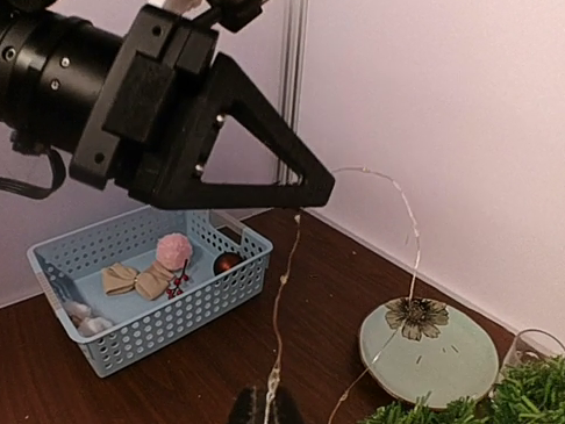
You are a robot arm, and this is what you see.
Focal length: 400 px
- Estimate depth: the spot at pixel (x=278, y=263). Give it in millimetres.
- From the viewpoint of this photo, the spot at pixel (x=278, y=263) is 650 mm away.
- I want to know how far the spot at pixel (x=61, y=408) is from the camera. Give it in millimetres.
- The camera sees the spot at pixel (x=61, y=408) at a depth of 360 mm.
- What's the camera depth reading for the spot at pixel (x=187, y=193) in millimetres?
- The spot at pixel (x=187, y=193) lies at roughly 147 mm from the camera.
- In this photo, does the spot at pixel (x=545, y=108) lie less than 230 mm from the point the shot was taken from? (yes/no)
- No.
- What distance is the spot at pixel (x=244, y=166) from the camera at in millimetres?
- The range from the camera to the spot at pixel (x=244, y=166) is 783 mm.
- Range to the spot at pixel (x=76, y=252) in millimetres?
- Along the camera's viewing axis, the spot at pixel (x=76, y=252) is 528 mm out.
- How far does the camera sit from the spot at pixel (x=9, y=228) in millimetres?
- The camera is separated from the spot at pixel (x=9, y=228) by 495 mm.
- Between the spot at pixel (x=278, y=263) and the spot at pixel (x=61, y=408), how far is it in millimetres?
- The real-world distance between the spot at pixel (x=61, y=408) and the spot at pixel (x=278, y=263) is approximately 402 mm.
